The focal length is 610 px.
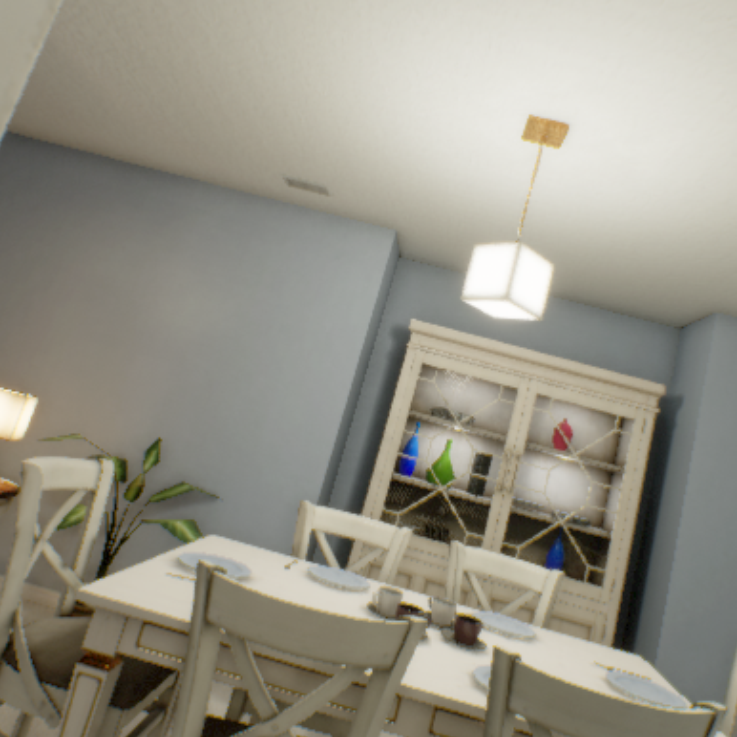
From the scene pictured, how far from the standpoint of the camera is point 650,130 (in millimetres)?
1905

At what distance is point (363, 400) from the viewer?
403 centimetres

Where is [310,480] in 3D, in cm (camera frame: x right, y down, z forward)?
(-30, 60, 348)

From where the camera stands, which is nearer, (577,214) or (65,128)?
(577,214)

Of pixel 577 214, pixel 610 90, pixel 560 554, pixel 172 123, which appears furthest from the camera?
pixel 560 554

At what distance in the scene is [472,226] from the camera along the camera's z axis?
3194 millimetres

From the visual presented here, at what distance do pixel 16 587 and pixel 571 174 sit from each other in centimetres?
232

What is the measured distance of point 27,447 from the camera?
3647 mm

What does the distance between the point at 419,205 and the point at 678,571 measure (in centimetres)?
241

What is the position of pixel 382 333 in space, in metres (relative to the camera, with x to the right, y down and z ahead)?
(0.11, -0.25, 4.07)

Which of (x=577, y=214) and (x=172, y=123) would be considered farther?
(x=172, y=123)

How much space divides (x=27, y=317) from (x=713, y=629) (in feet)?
13.7

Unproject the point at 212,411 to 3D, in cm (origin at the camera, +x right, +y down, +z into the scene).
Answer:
(-86, 23, 358)

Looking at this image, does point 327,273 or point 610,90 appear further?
point 327,273

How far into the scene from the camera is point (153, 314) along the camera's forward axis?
145 inches

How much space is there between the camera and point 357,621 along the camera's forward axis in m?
1.22

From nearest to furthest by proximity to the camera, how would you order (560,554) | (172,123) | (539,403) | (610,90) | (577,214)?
(610,90), (577,214), (172,123), (560,554), (539,403)

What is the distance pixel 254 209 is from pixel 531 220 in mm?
1712

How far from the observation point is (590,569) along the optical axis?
3.67 m

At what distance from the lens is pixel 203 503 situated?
352 centimetres

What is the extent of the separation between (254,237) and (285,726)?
2.89 metres

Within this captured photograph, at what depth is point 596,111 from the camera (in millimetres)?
1893

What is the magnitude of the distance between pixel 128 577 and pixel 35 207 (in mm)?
2936
